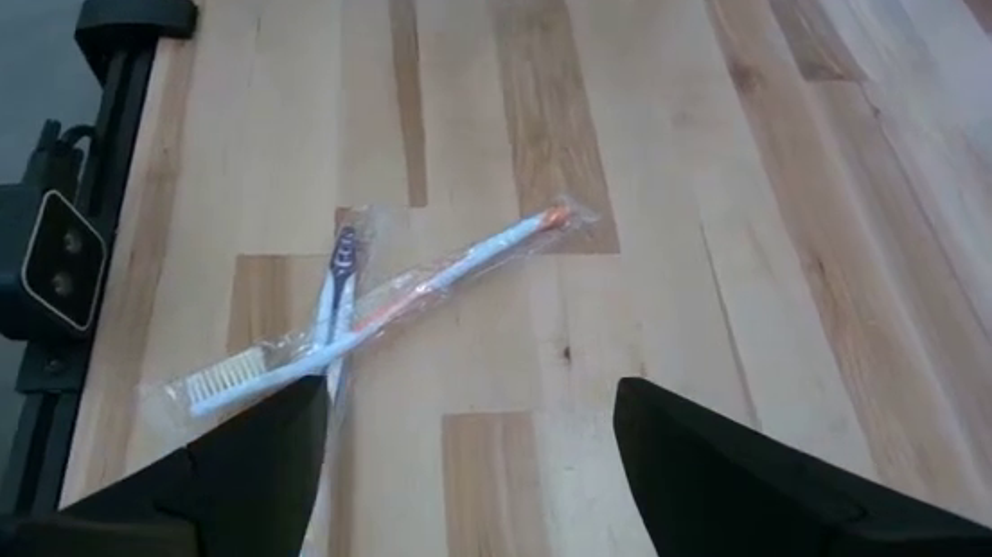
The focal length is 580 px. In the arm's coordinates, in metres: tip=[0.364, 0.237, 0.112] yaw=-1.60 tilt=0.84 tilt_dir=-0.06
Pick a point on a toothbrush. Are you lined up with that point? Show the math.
Toothbrush: at (239, 380)
Going straight down, the gripper lands at: (433, 500)
Error right in the image ≈ -0.072 m
Error up in the image ≈ 0.038 m
Image right, in the arm's axes = (cos(yaw), sin(yaw)) = (cos(-1.60), sin(-1.60)) = (-0.029, -1.000)
Image up, in the arm's axes = (-sin(yaw), cos(yaw)) = (1.000, -0.029)
Move = error right * image right + error up * image up = -0.072 * (-0.029, -1.000) + 0.038 * (1.000, -0.029) = (0.040, 0.071) m
New position = tip + move = (0.364, 0.237) + (0.040, 0.071) = (0.404, 0.308) m
Distance to move = sqrt(0.040^2 + 0.071^2) = 0.081 m
Lined up (within 0.02 m)? 0.081 >= 0.02, so no
